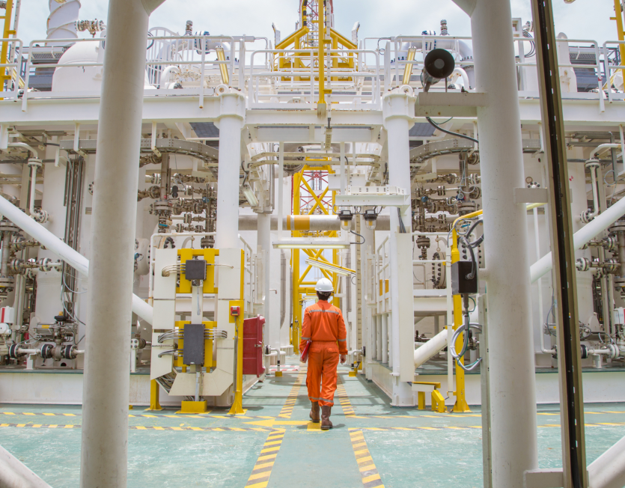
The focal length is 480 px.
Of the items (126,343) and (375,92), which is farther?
(375,92)

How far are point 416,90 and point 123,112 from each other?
1048 cm

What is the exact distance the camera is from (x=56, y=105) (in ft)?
27.1

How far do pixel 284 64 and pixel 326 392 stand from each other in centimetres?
1079

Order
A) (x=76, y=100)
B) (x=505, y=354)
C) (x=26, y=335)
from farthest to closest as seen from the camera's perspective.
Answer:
(x=26, y=335) → (x=76, y=100) → (x=505, y=354)

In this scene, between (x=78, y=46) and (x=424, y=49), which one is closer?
(x=424, y=49)

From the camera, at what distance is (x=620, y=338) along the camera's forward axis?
8952mm

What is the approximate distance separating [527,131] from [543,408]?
541cm

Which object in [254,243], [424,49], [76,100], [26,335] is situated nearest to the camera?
[424,49]

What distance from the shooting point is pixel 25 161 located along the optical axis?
10.7m

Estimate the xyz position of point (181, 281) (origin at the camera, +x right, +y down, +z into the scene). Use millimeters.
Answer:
(-1928, 546, 7156)

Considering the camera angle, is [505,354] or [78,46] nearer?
[505,354]

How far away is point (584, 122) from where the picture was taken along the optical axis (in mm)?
8175

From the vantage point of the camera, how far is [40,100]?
27.0 ft

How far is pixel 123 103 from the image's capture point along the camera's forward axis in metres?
2.25

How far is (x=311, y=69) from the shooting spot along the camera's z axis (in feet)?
26.9

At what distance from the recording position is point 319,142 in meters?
8.75

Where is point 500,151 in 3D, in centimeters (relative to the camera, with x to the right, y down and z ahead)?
(88, -43, 225)

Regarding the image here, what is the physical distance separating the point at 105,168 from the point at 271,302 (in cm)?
1670

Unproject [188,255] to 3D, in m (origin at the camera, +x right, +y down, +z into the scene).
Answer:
(-1.82, 0.17, 7.17)

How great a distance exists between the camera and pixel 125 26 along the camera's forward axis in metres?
2.25

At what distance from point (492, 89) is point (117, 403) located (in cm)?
225

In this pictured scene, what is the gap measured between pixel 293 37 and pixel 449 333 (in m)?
7.46
